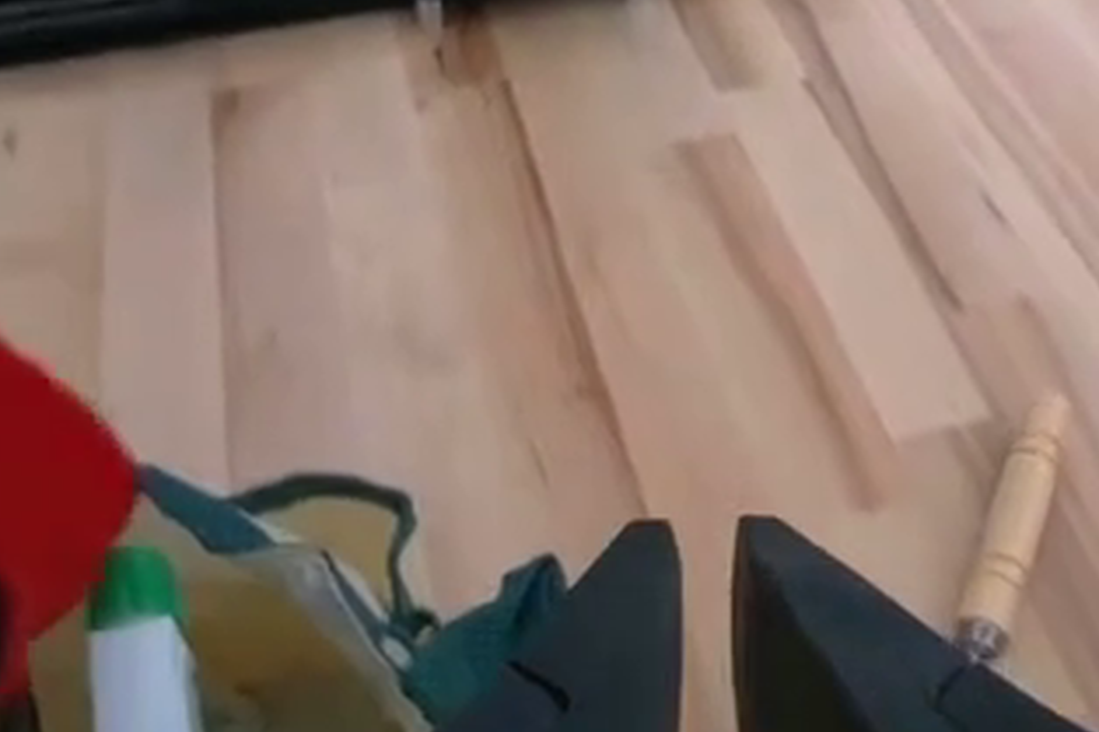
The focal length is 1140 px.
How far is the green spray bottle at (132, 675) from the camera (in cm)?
18.5
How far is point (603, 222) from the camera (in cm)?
48.0
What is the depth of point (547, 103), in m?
0.530
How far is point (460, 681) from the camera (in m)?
0.195
